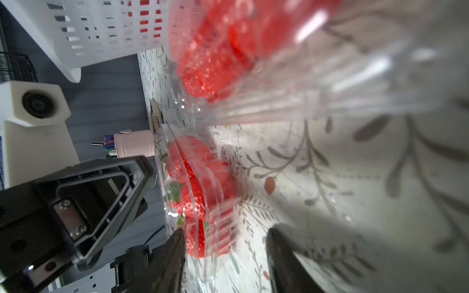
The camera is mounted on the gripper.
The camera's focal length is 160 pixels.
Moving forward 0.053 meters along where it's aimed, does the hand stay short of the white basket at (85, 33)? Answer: yes
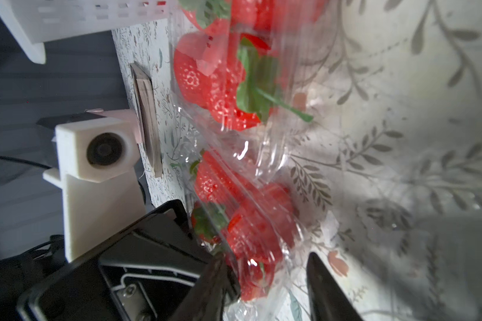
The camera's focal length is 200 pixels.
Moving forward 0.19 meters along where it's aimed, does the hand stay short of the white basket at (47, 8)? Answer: no
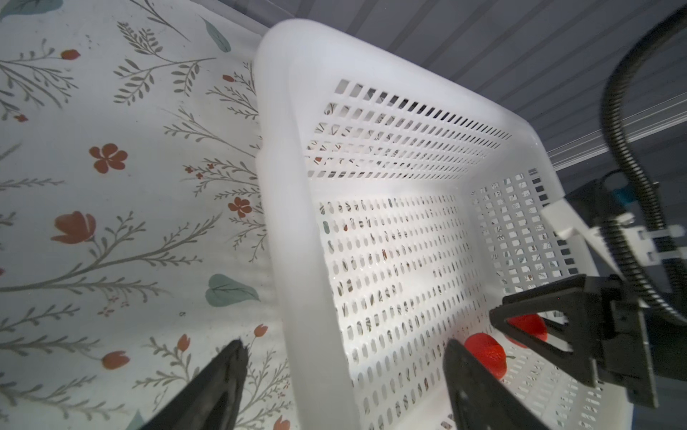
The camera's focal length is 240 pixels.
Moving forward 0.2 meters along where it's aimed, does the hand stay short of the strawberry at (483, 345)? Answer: no
